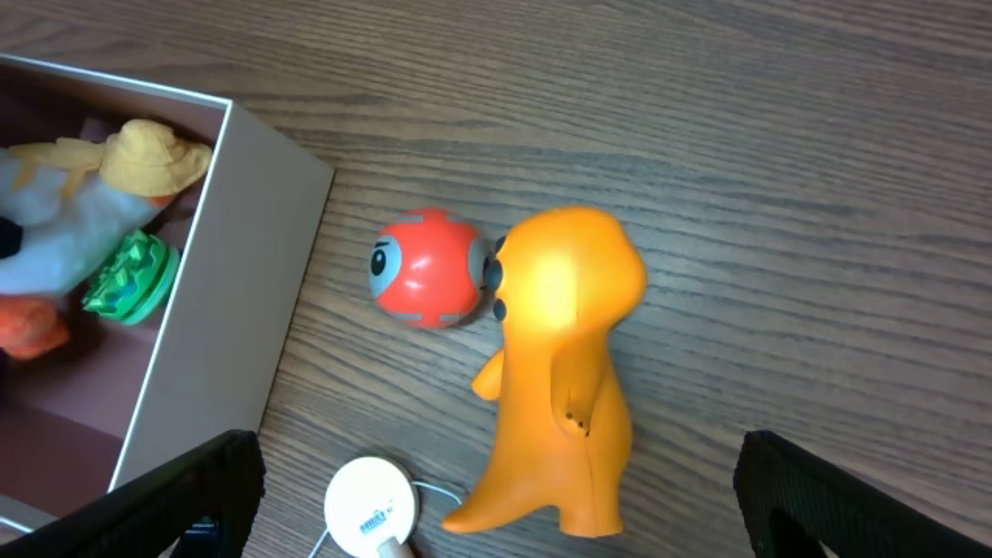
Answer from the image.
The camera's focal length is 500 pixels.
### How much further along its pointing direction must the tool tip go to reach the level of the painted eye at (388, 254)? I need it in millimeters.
139 millimeters

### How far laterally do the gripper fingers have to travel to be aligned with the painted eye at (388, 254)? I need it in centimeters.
left: 4.7 centimeters

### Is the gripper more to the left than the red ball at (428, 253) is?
no

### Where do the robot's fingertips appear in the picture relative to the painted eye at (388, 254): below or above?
below

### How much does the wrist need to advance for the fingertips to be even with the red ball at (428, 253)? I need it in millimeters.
138 millimeters

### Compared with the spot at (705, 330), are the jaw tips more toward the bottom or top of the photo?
bottom

